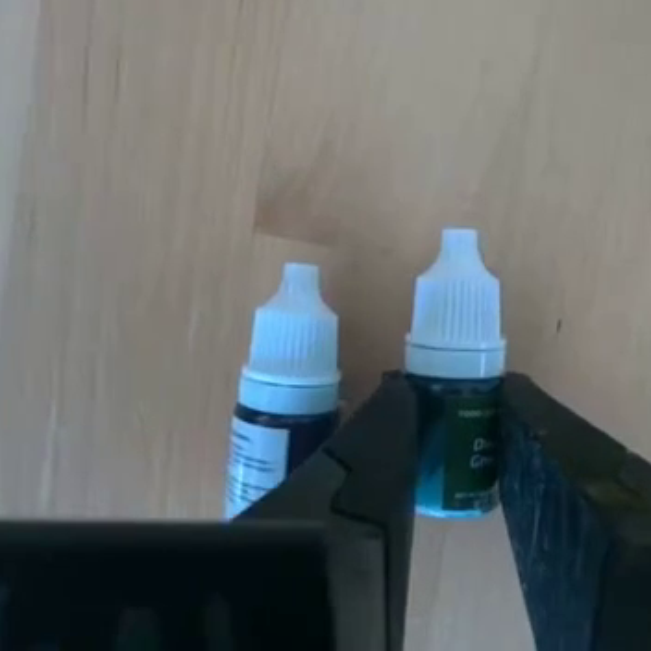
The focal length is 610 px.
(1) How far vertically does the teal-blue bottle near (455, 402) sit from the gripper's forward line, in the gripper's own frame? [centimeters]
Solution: 0.9 up
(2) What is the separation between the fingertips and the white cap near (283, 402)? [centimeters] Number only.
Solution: 3.0
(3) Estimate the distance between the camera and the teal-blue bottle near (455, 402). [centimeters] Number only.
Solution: 9.7
